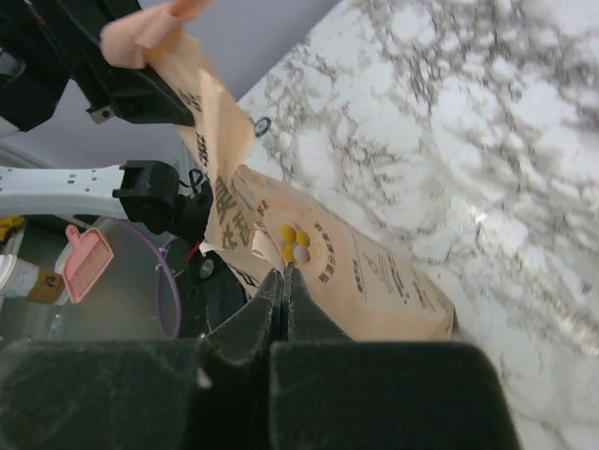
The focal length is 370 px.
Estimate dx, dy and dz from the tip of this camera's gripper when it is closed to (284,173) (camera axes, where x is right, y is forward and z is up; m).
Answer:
(-0.019, 0.392, 0.097)

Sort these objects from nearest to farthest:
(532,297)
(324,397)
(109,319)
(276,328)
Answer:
(324,397)
(276,328)
(532,297)
(109,319)

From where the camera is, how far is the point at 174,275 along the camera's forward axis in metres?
0.600

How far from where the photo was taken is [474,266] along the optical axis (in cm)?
32.0

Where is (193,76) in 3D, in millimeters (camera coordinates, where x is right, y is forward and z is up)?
(-62, 210, 86)

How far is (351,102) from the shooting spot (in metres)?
0.517

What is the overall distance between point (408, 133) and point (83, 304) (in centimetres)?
72.8

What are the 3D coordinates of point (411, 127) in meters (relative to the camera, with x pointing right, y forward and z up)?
(0.129, 0.431, 0.117)

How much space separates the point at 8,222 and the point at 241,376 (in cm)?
286.8

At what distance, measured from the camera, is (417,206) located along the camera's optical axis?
38.1 centimetres

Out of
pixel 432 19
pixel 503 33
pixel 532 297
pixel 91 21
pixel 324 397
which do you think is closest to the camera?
pixel 324 397

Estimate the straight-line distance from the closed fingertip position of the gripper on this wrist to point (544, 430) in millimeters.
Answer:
229

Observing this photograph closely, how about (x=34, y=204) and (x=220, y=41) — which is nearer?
(x=34, y=204)

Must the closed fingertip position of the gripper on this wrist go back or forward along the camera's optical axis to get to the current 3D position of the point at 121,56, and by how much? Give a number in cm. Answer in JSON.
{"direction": "forward", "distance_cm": 9.0}

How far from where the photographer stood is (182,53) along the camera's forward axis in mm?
198

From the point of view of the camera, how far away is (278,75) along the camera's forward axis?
2.229ft

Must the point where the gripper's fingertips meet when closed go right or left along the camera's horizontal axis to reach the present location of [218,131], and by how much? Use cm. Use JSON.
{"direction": "left", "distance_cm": 3.4}

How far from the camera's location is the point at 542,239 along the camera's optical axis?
0.972ft

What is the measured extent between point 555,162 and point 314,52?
0.452 m

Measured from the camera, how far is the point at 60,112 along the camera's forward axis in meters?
0.686

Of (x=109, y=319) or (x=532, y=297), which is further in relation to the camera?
(x=109, y=319)

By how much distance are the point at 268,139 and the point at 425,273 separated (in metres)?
0.367

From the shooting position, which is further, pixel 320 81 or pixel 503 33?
pixel 320 81

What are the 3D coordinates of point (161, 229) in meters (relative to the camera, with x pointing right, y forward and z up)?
(-0.204, 0.533, -0.003)

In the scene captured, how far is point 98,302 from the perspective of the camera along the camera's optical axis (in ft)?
2.394

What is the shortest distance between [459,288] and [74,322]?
76.7 centimetres

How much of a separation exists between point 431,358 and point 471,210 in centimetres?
34.5
